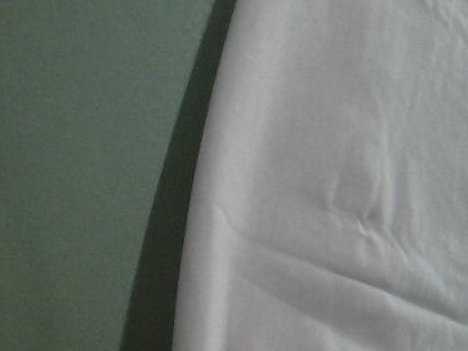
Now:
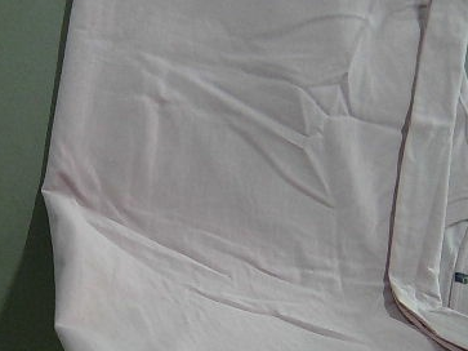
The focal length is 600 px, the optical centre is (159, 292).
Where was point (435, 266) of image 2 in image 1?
out of view
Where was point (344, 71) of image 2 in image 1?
out of view
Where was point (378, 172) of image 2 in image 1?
out of view
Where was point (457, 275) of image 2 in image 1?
out of view
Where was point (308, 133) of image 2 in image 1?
out of view
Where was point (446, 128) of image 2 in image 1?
out of view
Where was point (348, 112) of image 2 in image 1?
out of view
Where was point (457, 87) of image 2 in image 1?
out of view
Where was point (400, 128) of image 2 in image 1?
out of view
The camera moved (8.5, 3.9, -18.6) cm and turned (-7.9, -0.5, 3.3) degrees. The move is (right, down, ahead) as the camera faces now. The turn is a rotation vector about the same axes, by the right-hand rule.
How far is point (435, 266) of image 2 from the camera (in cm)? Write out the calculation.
Same point in image 1: out of view, so can't triangulate
Depth ≈ 45.4 cm
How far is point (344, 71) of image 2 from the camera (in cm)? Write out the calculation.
Same point in image 1: out of view, so can't triangulate
Depth ≈ 43.0 cm
